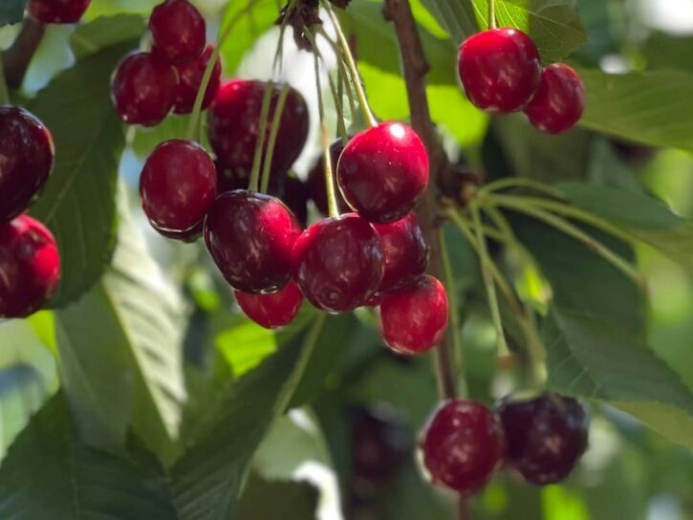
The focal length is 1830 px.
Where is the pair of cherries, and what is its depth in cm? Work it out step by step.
Location: (519, 79)
Edge pixels: (460, 47), (582, 115)
Apparent size = √((582 − 460)² + (115 − 47)²) = 140 px
Physical size ≈ 3.1 cm
Distance from the camera = focal length × physical size ÷ apparent size = 1830 × 3.1 ÷ 140 = 40.5 cm
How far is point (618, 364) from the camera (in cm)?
46.9
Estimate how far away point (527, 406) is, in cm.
50.8
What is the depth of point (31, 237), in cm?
44.5
